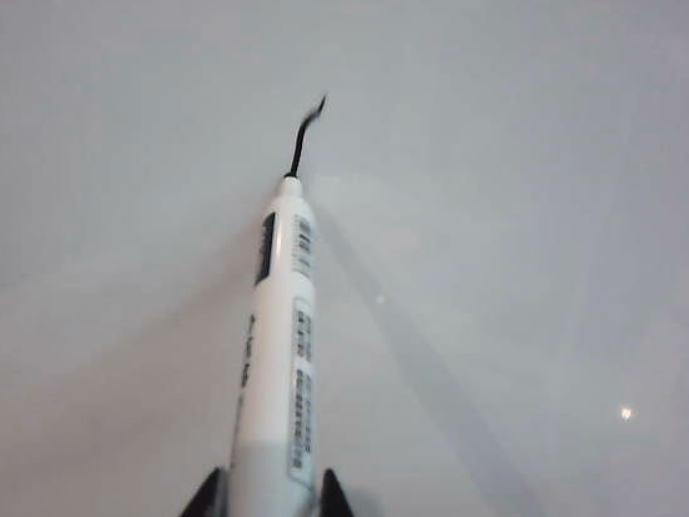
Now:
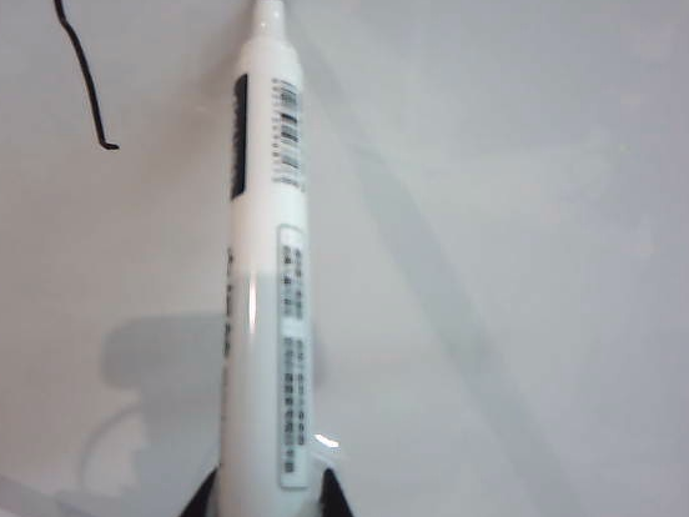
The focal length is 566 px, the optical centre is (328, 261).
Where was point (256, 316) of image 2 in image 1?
moved
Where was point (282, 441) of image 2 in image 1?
moved
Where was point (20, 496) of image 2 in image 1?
out of view
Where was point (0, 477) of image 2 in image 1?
out of view
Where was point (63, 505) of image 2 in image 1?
out of view
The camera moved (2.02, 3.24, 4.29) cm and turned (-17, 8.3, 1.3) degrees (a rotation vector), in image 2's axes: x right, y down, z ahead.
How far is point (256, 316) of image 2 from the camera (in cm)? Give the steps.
Match in image 1: it moved, so can't triangulate
Estimated depth ~ 10.5 cm
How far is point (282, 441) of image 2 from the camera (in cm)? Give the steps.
Match in image 1: it moved, so can't triangulate
Estimated depth ~ 9.7 cm
